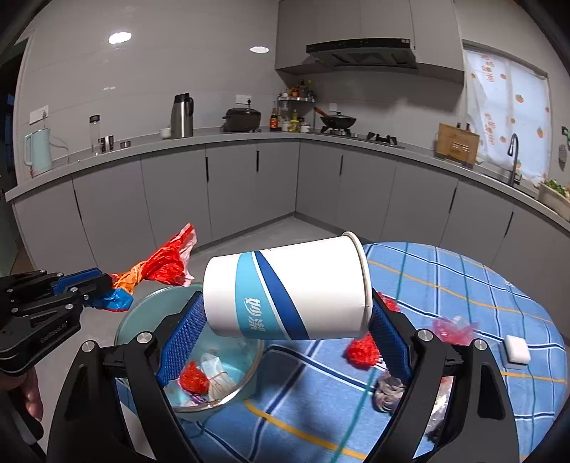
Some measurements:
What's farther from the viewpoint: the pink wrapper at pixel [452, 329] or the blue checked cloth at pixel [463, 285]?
blue checked cloth
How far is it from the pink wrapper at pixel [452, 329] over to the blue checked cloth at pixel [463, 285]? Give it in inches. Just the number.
8.0
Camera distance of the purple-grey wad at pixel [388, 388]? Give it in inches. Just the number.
6.3
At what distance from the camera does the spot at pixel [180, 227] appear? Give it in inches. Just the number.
48.7
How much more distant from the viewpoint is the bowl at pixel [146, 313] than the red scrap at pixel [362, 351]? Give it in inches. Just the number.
3.6
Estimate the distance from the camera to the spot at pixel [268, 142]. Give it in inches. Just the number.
58.6
